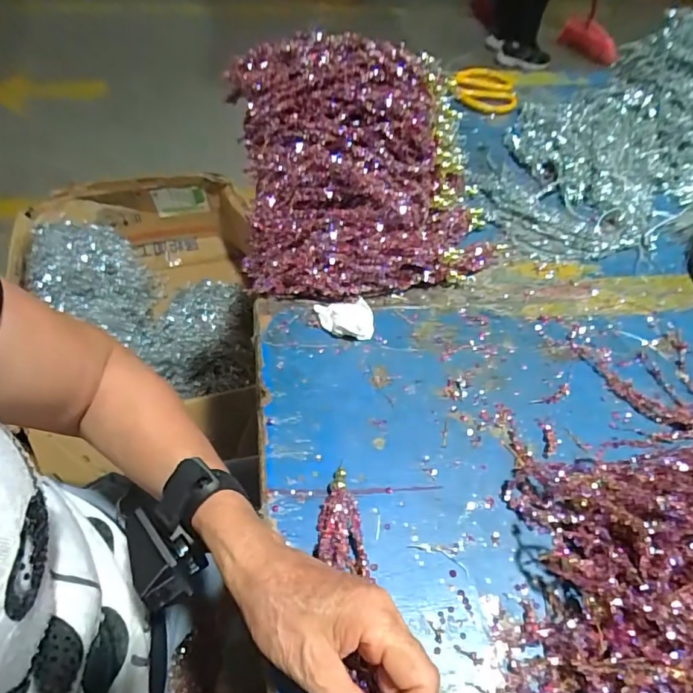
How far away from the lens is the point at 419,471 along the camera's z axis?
0.37 meters

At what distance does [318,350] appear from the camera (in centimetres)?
43.8

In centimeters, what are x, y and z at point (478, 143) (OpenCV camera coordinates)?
(17.1, -25.7, 66.4)

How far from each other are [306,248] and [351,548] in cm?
27.1

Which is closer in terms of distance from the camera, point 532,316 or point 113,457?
point 113,457

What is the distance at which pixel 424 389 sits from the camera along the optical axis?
42.3cm

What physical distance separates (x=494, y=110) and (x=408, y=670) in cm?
71.2

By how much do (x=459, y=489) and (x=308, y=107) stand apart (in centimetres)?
35.8

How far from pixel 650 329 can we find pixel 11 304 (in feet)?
1.78

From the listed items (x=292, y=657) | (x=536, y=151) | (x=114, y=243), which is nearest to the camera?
(x=292, y=657)

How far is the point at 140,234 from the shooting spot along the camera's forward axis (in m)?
1.47

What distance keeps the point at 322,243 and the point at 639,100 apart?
46.9cm

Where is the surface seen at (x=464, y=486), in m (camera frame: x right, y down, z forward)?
(0.092, 0.111, 0.367)

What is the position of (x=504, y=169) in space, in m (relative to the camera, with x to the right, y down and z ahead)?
(0.191, -0.210, 0.618)

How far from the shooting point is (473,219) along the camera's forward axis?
54.6 centimetres

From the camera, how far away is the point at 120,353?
1.243 ft

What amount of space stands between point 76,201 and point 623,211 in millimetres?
1363

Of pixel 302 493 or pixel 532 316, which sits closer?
pixel 302 493

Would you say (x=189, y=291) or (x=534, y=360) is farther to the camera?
(x=189, y=291)

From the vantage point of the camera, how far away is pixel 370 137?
457 mm

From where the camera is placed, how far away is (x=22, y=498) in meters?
0.22

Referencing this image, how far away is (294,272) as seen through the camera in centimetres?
45.6

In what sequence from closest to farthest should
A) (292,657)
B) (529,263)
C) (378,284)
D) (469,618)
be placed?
(292,657) → (469,618) → (378,284) → (529,263)
